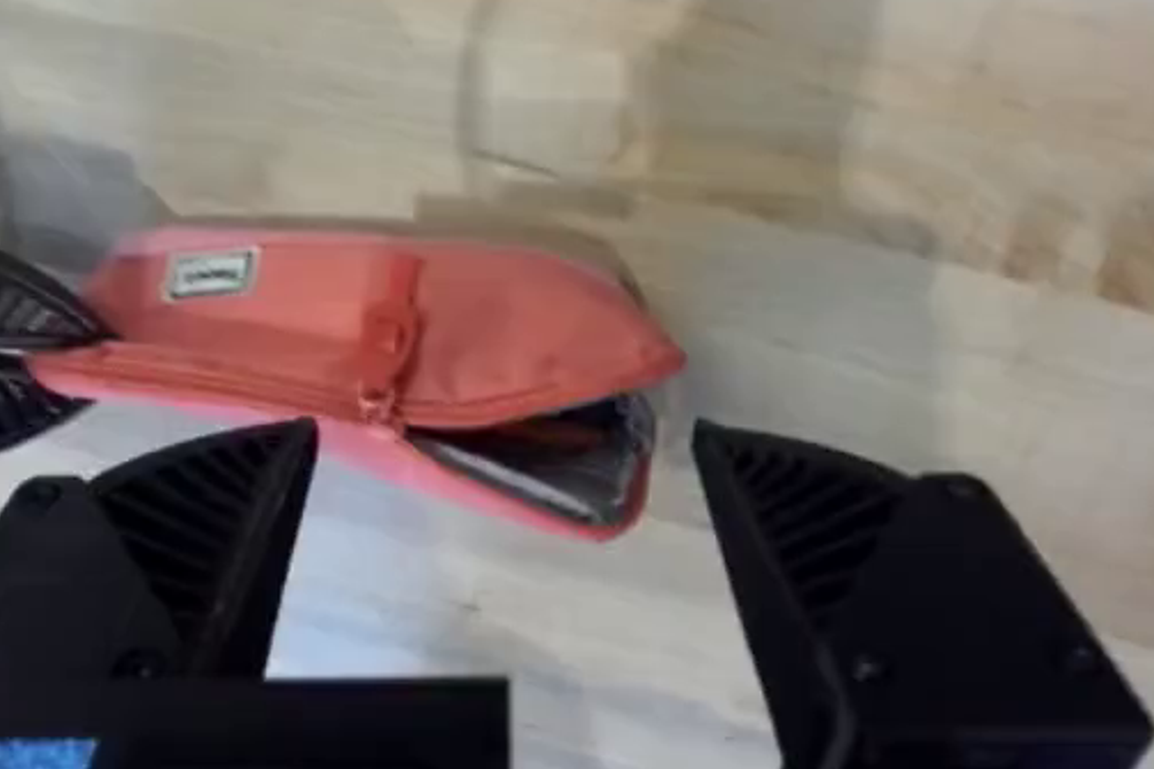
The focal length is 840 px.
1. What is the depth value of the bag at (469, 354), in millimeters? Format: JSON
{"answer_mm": 271}
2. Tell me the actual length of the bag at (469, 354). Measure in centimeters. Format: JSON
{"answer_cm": 21.9}
